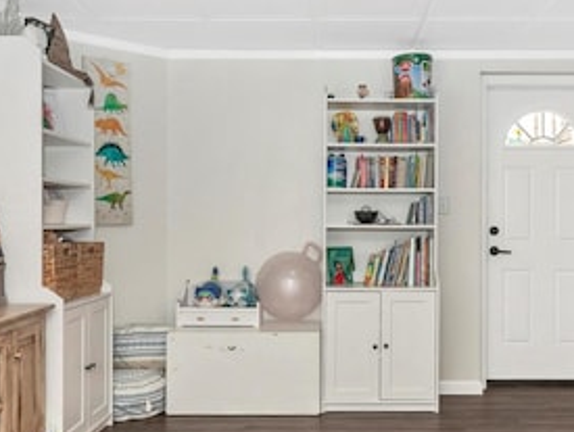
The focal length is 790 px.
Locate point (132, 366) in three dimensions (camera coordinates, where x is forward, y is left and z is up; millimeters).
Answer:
(4771, 924, -907)

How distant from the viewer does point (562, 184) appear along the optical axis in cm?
532

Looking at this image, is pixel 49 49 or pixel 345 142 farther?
pixel 345 142

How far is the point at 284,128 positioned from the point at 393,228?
99 centimetres

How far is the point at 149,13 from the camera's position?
4.32 m

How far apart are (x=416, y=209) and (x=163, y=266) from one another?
1.69 m

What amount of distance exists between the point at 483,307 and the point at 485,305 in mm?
111

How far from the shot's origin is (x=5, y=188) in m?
3.68

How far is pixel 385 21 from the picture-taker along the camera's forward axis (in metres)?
4.39

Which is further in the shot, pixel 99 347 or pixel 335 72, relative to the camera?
pixel 335 72

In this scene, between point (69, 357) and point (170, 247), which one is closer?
point (69, 357)

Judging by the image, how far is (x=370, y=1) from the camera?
398cm

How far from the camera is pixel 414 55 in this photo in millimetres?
4889

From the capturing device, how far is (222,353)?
4.65 metres

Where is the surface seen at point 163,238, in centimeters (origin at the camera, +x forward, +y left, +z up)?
(522, 80, -15)

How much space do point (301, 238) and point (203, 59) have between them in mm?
1345

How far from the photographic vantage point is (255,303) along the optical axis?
4.85 metres

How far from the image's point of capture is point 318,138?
5.20 m

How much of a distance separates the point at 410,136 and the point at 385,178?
30 centimetres

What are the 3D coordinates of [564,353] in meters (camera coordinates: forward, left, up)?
(5.32, -1.92, -0.95)

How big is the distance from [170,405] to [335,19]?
2.42 metres
